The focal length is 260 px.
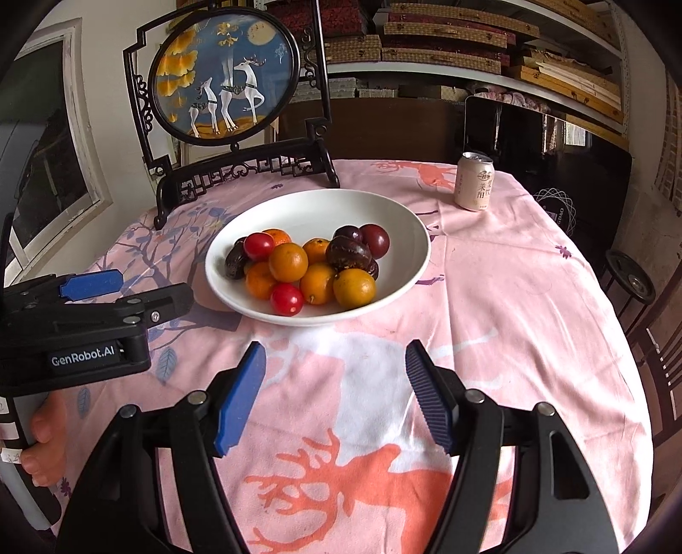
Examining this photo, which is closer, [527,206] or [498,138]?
[527,206]

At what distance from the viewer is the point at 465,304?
0.243m

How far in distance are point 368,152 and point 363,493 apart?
119.3 cm

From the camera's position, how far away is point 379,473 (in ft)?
0.454

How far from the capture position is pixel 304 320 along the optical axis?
0.200 meters

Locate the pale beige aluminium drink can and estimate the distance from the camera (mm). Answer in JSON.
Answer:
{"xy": [474, 182], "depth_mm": 359}

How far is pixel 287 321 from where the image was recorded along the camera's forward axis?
201 millimetres

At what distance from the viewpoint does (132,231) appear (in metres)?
0.441

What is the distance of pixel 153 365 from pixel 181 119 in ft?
1.500

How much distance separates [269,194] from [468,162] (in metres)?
0.366

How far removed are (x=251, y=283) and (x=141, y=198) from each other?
139.0 centimetres

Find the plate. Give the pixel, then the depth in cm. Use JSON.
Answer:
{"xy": [408, 238], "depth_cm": 30.3}

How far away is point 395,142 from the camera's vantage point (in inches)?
40.13

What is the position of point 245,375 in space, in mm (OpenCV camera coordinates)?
(-36, 38, 93)

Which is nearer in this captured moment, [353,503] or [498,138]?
[353,503]

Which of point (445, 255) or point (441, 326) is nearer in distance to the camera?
point (441, 326)

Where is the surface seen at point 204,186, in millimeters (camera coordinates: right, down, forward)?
(-290, -200, 493)

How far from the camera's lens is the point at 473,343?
8.14 inches

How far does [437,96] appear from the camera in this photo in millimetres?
893
